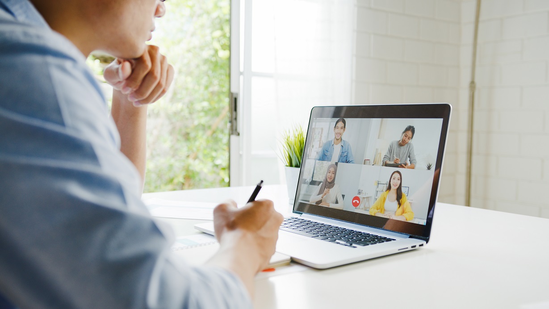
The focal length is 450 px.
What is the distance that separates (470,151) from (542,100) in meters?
0.50

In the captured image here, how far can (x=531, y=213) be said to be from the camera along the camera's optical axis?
266 centimetres

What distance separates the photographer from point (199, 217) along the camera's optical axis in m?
1.03

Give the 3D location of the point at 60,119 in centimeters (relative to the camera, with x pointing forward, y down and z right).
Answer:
(31, -2, -15)

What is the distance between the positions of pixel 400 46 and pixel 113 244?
110 inches

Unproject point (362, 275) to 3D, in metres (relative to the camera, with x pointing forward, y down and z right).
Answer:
(0.63, 0.17, 0.12)

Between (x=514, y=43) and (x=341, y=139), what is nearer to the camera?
(x=341, y=139)

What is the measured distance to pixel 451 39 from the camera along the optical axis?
304 cm

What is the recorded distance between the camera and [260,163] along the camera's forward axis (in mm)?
2578

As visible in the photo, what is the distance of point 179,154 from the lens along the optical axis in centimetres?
475

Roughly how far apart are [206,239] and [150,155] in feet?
13.3

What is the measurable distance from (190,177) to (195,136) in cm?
44

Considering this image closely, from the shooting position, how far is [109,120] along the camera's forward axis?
37cm

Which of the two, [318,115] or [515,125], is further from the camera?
[515,125]

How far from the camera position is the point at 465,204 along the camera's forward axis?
2.97 meters

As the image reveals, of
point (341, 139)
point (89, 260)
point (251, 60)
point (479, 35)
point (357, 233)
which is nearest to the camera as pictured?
point (89, 260)

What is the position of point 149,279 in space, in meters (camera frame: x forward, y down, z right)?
(0.32, 0.09, -0.09)

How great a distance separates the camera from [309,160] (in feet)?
3.34

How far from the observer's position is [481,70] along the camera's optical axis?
2.93 m

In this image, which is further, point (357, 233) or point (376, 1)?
point (376, 1)

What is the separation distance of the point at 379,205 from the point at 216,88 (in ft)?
13.3

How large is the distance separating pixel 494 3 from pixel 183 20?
3.00 meters

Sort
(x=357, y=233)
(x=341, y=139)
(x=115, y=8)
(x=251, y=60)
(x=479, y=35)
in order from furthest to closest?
1. (x=479, y=35)
2. (x=251, y=60)
3. (x=341, y=139)
4. (x=357, y=233)
5. (x=115, y=8)
